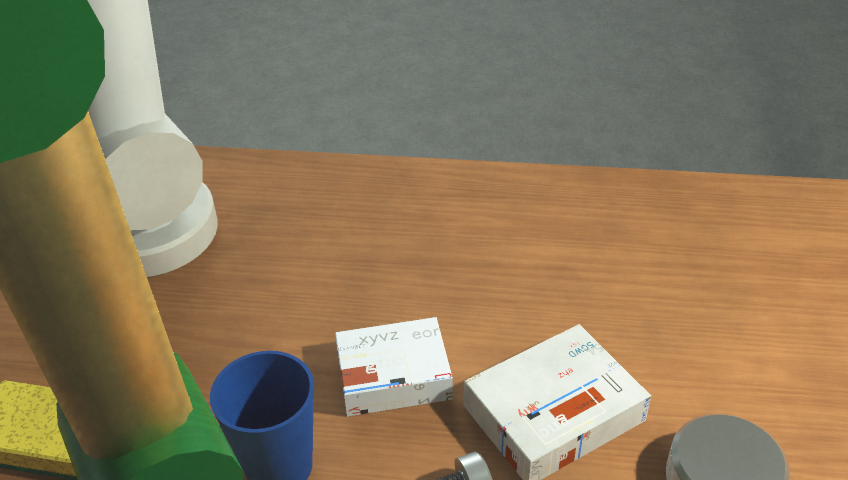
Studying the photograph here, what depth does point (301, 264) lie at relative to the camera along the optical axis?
88.8 centimetres

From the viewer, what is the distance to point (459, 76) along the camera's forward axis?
258.3 cm

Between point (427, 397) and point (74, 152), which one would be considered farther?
point (427, 397)

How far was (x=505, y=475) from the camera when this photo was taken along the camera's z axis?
2.306ft

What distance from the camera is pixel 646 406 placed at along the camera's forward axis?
2.371ft

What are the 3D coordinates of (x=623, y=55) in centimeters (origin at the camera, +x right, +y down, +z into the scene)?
(58.4, -54.0, 264.6)

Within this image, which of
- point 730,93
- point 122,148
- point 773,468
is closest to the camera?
point 773,468

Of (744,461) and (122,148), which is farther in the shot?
(122,148)

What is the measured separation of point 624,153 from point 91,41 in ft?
6.79

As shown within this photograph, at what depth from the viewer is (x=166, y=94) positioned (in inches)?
100.40

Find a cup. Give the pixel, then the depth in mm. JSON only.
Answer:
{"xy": [265, 404], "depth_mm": 705}

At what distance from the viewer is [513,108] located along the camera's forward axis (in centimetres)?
245.4

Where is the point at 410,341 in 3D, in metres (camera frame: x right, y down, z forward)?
(-0.011, 0.086, 0.770)

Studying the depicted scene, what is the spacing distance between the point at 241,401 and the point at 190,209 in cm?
27.7

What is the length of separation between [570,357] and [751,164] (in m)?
1.67

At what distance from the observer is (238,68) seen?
2.65 metres

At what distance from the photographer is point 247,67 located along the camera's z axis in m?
2.65

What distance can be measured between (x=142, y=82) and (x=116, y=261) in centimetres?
42.3
